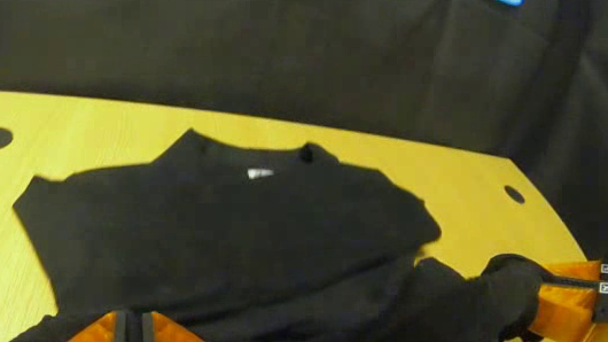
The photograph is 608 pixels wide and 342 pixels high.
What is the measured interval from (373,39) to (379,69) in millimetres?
54

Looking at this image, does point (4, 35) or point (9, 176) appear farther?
point (4, 35)

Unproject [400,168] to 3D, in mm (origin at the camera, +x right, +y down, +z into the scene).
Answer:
(148, -4, 534)

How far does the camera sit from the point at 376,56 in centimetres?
55.2

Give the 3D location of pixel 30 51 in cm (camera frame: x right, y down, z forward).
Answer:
(-36.7, -20.1, 37.7)

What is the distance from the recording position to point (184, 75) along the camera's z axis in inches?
19.24

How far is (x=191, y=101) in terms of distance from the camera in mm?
515

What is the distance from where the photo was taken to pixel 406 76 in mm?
582

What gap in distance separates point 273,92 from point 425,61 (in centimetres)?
27.5

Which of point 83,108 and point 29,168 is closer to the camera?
point 29,168

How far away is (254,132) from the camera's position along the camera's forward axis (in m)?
0.50

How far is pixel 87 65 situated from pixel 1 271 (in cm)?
37.5

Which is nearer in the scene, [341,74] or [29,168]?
[29,168]

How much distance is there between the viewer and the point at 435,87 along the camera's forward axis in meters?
0.61

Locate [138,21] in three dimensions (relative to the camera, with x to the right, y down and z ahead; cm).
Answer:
(-20.8, -23.6, 42.0)

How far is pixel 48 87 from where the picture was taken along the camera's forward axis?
42.0 cm

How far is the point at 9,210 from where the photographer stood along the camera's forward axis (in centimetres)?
22.0

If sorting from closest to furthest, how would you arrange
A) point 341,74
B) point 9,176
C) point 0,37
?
point 9,176 → point 0,37 → point 341,74

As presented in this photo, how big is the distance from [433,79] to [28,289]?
646 millimetres

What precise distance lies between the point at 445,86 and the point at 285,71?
30.4 centimetres

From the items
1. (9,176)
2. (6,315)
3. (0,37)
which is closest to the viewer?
(6,315)

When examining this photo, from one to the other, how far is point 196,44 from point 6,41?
0.28 m

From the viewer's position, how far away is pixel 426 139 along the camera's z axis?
671mm
